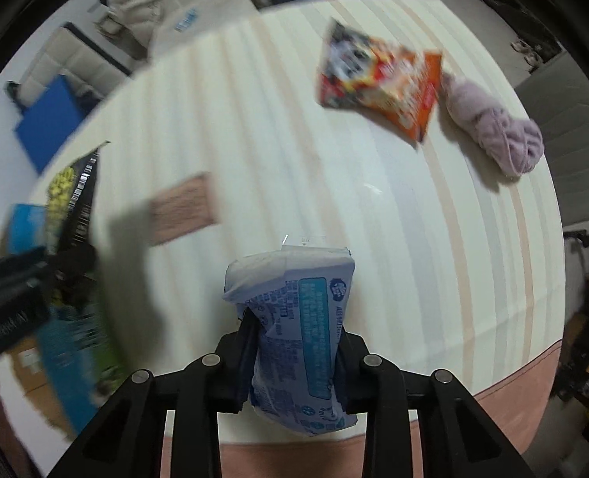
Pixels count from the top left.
**Give a pixel on an orange snack bag, and its distance along the optical axis in centimeters.**
(378,85), 16.1 cm

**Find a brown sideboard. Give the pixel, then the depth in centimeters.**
no brown sideboard in this image

**Guess how far point (159,325) is from the lens. Measure in centimeters.**
approximately 21.4 cm

